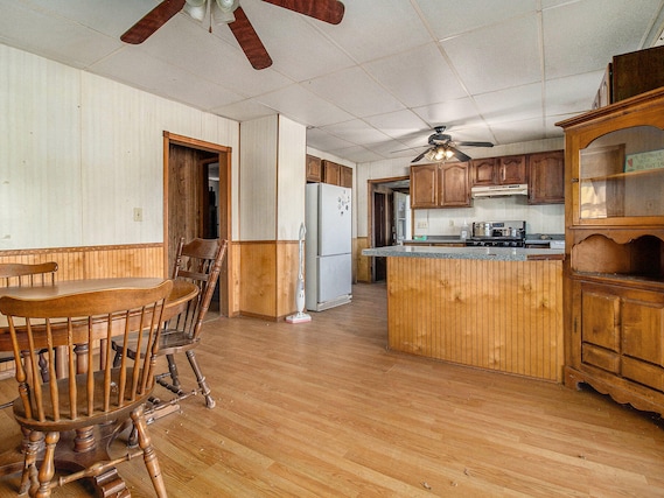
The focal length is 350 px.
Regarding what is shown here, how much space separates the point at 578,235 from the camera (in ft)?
7.91

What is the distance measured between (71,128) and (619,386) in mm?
4456

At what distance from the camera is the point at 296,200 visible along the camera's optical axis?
4.52m

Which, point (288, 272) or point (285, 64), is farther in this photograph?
point (288, 272)

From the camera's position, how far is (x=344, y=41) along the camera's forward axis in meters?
2.61

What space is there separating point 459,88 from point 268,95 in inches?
75.9

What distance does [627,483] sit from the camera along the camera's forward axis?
154 centimetres

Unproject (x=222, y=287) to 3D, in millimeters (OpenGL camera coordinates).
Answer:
(-1428, -498, -4442)

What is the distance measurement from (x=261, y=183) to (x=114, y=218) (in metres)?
1.70

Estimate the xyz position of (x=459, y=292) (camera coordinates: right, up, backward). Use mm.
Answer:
(1019, -348, -2846)

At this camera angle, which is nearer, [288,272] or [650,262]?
[650,262]

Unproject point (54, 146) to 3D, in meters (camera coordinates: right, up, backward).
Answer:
(-2.33, 0.86, -2.81)

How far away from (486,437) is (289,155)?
3.61 meters

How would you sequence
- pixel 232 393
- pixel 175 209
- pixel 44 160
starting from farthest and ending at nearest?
pixel 175 209 > pixel 44 160 > pixel 232 393

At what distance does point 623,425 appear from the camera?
6.58 ft

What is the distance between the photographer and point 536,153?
5.43 meters

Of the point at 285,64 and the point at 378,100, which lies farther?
the point at 378,100

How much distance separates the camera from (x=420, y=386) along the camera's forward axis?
97.1 inches

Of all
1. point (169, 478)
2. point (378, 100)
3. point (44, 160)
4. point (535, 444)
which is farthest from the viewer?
point (378, 100)

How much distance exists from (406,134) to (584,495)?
181 inches

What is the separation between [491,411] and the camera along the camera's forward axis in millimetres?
2144

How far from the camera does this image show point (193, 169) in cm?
502

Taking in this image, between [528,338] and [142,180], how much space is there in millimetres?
3740
